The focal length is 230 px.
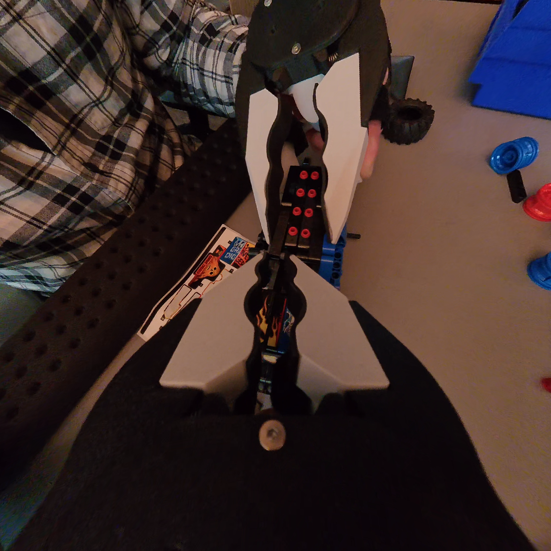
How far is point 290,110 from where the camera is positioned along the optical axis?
0.16 metres

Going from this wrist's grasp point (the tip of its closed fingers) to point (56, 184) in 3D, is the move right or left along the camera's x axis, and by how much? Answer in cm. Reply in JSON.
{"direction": "left", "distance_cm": 21.2}

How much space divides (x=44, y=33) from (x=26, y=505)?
0.38 m

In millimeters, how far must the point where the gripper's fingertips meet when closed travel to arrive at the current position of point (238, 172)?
169

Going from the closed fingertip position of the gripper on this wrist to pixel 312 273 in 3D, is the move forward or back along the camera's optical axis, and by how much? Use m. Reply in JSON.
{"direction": "back", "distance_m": 0.042}

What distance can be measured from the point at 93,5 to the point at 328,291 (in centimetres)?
35.1

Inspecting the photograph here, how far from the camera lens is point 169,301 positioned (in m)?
0.24

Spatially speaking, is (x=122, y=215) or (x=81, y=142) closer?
(x=81, y=142)

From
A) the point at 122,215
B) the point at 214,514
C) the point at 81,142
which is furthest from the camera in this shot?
the point at 122,215

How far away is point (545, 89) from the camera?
0.844 feet

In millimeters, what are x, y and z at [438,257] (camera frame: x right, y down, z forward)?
(158, -18, 225)

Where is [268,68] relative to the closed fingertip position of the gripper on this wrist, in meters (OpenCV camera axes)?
(-0.005, -0.117, -0.005)

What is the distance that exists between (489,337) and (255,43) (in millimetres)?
281

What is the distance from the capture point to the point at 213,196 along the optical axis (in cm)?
26.4

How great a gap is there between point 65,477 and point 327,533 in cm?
5.1

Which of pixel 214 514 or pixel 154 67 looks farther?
pixel 154 67

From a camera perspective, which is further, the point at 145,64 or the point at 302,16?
the point at 145,64

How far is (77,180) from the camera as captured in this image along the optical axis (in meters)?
0.23

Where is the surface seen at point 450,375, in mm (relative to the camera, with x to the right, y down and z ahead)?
(139, 79, 184)

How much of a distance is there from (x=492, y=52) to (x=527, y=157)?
0.418 ft

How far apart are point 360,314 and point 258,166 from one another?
11.9cm

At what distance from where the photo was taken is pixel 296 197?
0.17 meters

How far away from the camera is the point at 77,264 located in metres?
0.30

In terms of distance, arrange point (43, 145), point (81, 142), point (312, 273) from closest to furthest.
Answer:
point (312, 273), point (43, 145), point (81, 142)

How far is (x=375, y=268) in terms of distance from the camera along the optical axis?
0.747ft

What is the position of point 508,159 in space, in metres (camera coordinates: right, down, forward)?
(0.249, -0.124, 0.247)

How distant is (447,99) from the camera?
0.31 meters
